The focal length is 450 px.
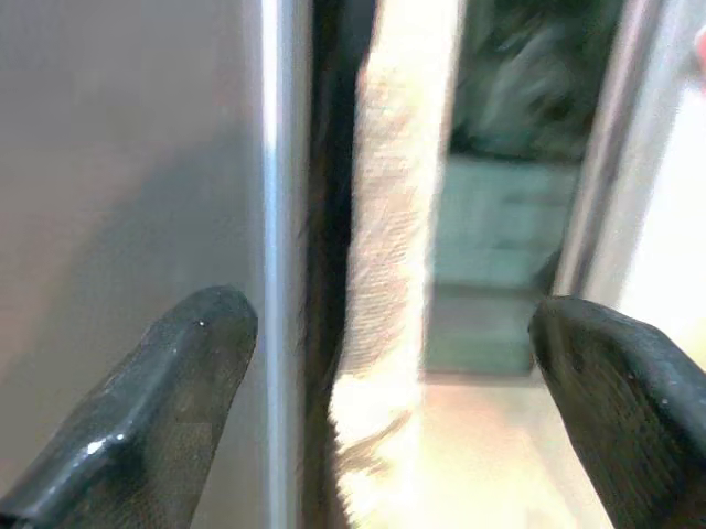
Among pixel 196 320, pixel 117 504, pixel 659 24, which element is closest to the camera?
pixel 117 504

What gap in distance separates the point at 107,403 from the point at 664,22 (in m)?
1.200

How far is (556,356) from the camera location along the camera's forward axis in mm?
91

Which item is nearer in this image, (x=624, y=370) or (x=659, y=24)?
(x=624, y=370)

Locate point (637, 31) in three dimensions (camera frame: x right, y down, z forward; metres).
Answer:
(0.586, -0.490, 0.939)

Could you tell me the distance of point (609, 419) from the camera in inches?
2.82

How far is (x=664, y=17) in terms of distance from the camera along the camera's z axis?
0.918 m

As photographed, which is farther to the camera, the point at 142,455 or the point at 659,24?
the point at 659,24

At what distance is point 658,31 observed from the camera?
3.029 feet

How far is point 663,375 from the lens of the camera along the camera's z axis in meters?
0.063

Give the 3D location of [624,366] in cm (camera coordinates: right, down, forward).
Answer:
(4.1, 1.6, 6.8)

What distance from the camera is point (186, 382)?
0.067 m

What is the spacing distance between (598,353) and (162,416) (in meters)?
0.069

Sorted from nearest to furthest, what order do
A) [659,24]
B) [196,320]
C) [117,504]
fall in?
[117,504] → [196,320] → [659,24]

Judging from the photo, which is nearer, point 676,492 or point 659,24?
point 676,492

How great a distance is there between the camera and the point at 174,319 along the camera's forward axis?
7.8 cm

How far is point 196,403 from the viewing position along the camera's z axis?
0.071 meters

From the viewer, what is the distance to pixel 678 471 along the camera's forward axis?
5.7cm

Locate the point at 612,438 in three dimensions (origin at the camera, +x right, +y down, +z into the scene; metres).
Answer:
(0.040, 0.028, 0.071)

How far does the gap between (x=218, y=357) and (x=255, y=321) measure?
0.082 ft

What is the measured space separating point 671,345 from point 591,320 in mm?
13
